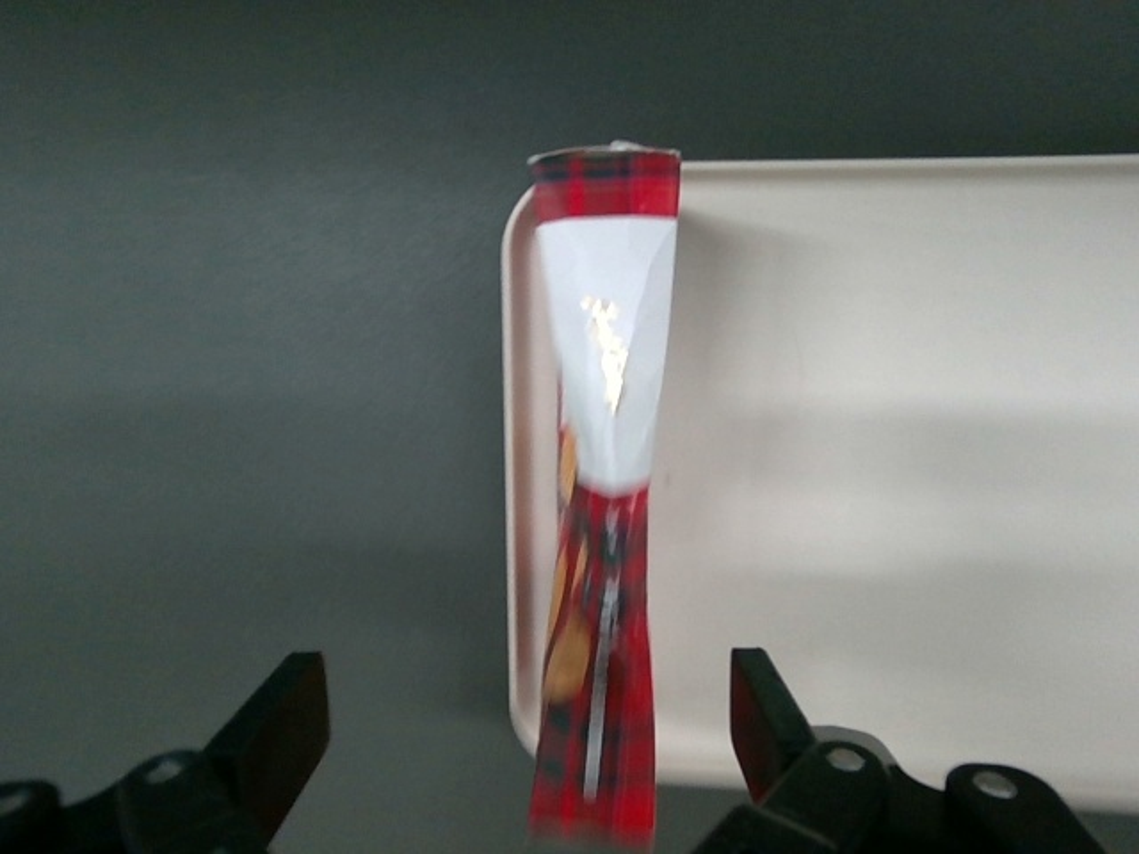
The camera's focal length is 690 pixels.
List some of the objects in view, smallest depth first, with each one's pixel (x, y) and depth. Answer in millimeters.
red plaid snack packet: [607, 230], 187 mm
white plastic tray: [897, 451], 292 mm

